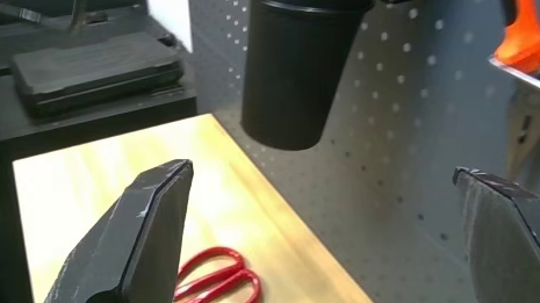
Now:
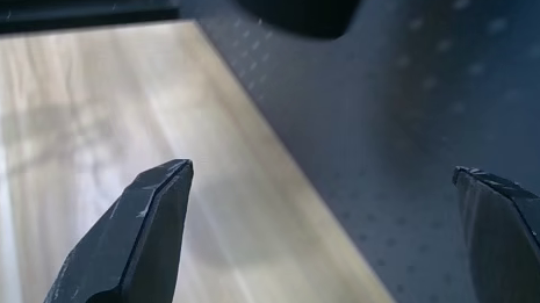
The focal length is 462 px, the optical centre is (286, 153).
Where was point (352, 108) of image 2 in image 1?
[339, 179]
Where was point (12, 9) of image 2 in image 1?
[57, 117]
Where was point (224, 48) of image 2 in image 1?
[238, 135]
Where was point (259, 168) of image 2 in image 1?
[276, 231]
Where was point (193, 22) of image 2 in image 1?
[209, 116]
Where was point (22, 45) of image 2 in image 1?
[78, 153]
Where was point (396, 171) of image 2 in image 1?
[375, 223]
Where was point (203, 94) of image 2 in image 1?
[225, 175]
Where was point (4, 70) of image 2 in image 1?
[68, 175]
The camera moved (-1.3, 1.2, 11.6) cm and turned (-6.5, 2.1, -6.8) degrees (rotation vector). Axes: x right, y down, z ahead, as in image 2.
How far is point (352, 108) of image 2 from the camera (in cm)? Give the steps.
In image 1: (339, 179)
Lens distortion: small
Corrected for the turn = (339, 179) rotated by (6.5, -2.1, 6.8) degrees = (322, 132)
Parallax in x = 322 - 352 = -30 px
Pixels from centre = 322 - 286 = 36 px
Depth = (focal length * move right - pixels from centre * move ahead) / parallax = (462 * (-1.3) - 36 * 11.6) / (-30) = (-600.6 - 417.6) / (-30) = -1018.2 / (-30) = 33.9 cm
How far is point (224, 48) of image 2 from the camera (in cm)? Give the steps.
In image 1: (238, 135)
Lens distortion: small
Corrected for the turn = (238, 135) rotated by (6.5, -2.1, 6.8) degrees = (226, 75)
Parallax in y = 75 - 48 = 27 px
Pixels from centre = 75 - 153 = -78 px
Depth = (focal length * move down - pixels from centre * move ahead) / parallax = (462 * 1.2 - (-78) * 11.6) / 27 = (554.4 - (-904.8)) / 27 = 1459.2 / 27 = 54.0 cm
